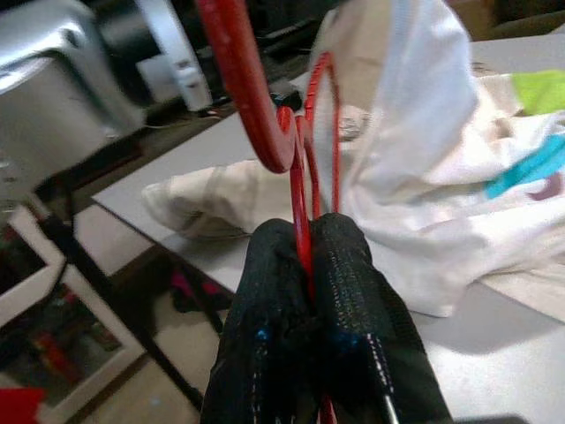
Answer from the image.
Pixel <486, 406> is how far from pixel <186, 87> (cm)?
Approximately 23.1 centimetres.

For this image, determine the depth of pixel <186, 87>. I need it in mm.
Around 172 millimetres.

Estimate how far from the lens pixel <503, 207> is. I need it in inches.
Maybe 9.9 inches.

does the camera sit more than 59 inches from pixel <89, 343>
No

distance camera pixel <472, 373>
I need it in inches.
Close to 8.2 inches.

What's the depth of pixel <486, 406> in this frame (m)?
The camera is 0.193 metres from pixel <486, 406>.

